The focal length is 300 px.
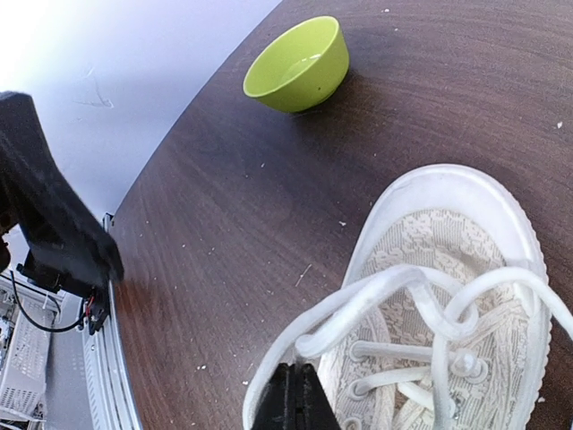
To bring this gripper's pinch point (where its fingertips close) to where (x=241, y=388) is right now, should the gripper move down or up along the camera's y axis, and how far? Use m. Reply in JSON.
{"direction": "down", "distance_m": 0.070}

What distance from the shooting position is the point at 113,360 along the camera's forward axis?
1.048 feet

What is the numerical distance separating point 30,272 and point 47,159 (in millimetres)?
424

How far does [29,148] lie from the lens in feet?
0.223

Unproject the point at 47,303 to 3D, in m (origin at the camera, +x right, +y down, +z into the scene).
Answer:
(-0.628, 0.231, 0.582)

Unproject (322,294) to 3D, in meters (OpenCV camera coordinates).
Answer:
(0.020, 0.051, 0.187)

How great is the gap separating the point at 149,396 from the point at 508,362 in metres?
0.308

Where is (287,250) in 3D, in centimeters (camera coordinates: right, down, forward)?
(-0.2, 2.7, 22.3)

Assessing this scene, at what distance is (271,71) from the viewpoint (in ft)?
0.993

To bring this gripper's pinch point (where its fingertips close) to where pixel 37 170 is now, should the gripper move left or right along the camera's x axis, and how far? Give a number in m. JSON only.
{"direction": "left", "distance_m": 0.078}

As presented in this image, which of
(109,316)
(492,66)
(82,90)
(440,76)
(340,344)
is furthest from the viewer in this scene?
(82,90)

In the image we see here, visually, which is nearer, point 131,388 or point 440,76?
point 440,76

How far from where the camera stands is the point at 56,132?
0.483 m

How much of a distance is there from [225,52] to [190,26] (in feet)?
0.314

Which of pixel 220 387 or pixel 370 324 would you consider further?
pixel 220 387

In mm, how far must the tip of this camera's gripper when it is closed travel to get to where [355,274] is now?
53

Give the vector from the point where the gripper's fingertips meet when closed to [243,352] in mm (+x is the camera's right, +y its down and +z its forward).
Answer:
(-37, 47, 112)

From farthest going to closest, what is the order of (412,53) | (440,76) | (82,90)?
(82,90)
(412,53)
(440,76)

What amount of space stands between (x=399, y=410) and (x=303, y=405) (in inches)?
1.60

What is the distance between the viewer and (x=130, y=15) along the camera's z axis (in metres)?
0.458

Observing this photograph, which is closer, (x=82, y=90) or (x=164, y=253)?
(x=164, y=253)

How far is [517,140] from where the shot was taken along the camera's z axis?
5.66 inches

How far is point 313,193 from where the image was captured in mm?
232

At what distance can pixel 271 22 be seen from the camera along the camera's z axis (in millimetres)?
514

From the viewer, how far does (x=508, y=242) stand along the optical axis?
0.288 ft

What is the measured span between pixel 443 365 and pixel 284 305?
0.137m

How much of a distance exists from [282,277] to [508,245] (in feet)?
0.508
